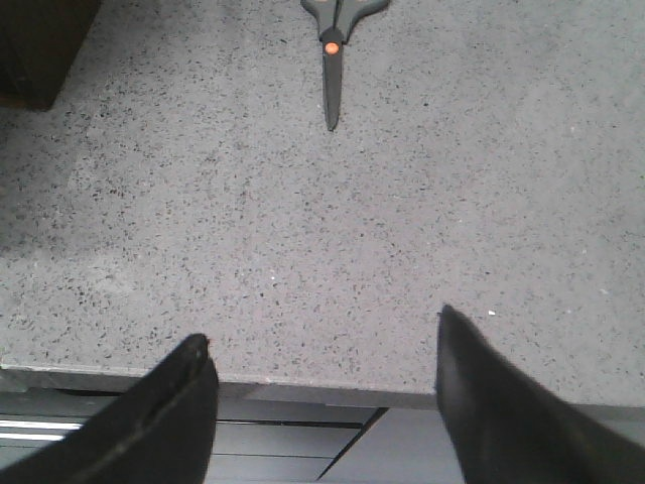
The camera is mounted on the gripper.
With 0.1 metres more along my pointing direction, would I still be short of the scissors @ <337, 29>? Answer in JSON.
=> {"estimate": true}
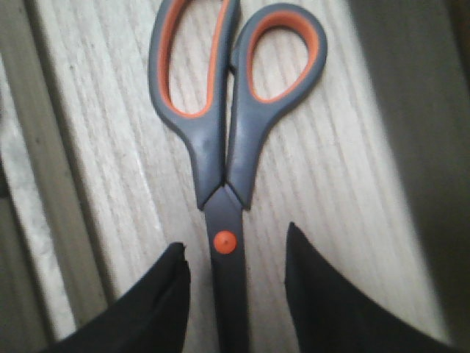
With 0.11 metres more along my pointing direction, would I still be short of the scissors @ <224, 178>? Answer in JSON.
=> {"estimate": false}
